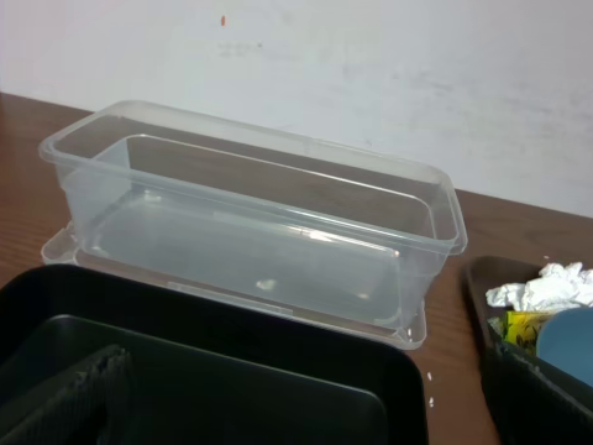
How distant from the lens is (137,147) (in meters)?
0.41

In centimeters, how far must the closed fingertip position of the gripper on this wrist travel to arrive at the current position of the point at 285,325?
18.0

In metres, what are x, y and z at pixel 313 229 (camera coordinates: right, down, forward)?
(0.012, 0.005, 0.289)

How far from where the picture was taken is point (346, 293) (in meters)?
0.32

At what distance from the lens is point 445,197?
1.085 ft

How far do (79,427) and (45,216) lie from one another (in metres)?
0.38

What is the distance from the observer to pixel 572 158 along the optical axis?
1.859 ft

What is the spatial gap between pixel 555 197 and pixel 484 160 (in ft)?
0.43

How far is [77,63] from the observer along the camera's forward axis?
58.2 centimetres

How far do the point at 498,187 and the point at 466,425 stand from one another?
42.9 centimetres

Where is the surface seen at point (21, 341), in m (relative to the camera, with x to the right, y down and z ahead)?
(-0.184, 0.080, 0.270)

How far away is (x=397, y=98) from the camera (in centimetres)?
55.2

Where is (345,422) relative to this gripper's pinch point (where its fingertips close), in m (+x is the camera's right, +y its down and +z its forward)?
(0.030, 0.095, 0.163)

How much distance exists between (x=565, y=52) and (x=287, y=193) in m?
0.41

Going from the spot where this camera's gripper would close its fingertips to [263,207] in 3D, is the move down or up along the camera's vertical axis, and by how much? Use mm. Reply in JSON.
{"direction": "up", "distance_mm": 45}

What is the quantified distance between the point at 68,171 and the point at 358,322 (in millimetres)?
257

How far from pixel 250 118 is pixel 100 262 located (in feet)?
1.07

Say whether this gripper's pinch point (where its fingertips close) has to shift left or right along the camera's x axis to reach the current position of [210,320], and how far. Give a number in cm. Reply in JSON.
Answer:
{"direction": "left", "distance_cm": 6.1}

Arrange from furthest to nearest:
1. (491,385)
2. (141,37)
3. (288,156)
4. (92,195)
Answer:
(141,37) > (288,156) > (92,195) > (491,385)

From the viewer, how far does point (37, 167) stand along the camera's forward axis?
46.9cm

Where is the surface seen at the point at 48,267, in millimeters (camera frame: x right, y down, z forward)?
(-170, 31, 277)

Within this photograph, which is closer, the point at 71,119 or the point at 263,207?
the point at 263,207

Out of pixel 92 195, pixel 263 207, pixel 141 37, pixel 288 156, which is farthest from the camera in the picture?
pixel 141 37

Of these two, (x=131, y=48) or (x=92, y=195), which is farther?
(x=131, y=48)

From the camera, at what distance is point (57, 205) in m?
0.41

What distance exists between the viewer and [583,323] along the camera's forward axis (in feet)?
1.02

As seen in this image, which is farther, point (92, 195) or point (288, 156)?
point (288, 156)
